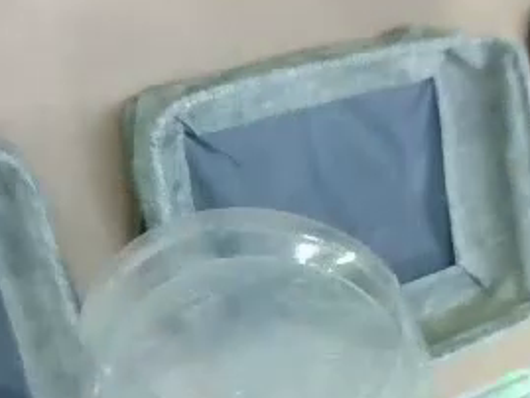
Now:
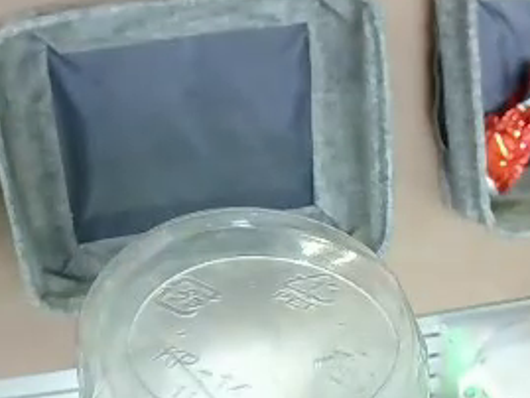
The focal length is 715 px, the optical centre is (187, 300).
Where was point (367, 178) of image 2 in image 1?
[517, 227]
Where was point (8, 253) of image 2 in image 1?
hidden
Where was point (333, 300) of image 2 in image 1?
moved
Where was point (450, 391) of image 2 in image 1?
out of view
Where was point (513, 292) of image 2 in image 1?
out of view
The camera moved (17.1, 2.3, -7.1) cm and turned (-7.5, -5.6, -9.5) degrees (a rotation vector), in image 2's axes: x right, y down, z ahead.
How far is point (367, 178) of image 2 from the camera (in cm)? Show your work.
In image 1: (517, 227)
Lens distortion: too large to triangulate
Estimated depth: about 54.9 cm
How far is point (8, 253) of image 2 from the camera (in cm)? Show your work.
In image 1: hidden, so can't triangulate
Estimated depth: about 59.2 cm
